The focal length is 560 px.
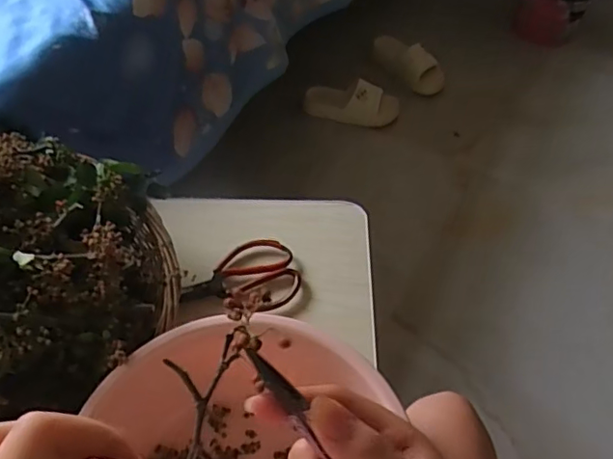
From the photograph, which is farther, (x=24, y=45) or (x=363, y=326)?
(x=24, y=45)

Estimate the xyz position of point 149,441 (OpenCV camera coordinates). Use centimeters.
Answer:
(-17.2, 23.1, 60.2)

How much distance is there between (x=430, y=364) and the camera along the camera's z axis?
44.18 inches

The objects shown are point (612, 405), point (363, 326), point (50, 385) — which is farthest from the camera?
point (612, 405)

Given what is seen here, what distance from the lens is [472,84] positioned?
4.863 feet

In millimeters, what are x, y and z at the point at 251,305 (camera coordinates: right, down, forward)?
(-71, 97, 712)

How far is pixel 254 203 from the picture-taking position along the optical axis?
2.555ft

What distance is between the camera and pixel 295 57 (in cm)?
149.6

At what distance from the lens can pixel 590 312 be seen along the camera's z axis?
1.17 metres

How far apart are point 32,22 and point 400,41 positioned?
99.9 cm

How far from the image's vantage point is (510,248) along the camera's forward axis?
1218 mm

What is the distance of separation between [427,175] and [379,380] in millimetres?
875

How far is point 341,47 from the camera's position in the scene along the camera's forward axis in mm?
1532

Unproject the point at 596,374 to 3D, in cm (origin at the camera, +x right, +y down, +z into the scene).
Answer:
(58.8, 29.5, 115.2)

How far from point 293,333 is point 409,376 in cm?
58.4

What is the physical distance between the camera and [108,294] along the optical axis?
564mm

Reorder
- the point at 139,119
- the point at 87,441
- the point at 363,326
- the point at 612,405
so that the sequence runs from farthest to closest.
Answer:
1. the point at 612,405
2. the point at 139,119
3. the point at 363,326
4. the point at 87,441

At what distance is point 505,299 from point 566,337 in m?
0.14

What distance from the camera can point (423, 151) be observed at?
4.627 feet

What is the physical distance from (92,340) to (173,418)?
0.13m

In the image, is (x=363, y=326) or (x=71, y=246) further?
(x=363, y=326)

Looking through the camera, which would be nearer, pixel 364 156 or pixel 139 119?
pixel 139 119

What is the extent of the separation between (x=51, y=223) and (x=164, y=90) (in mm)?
470
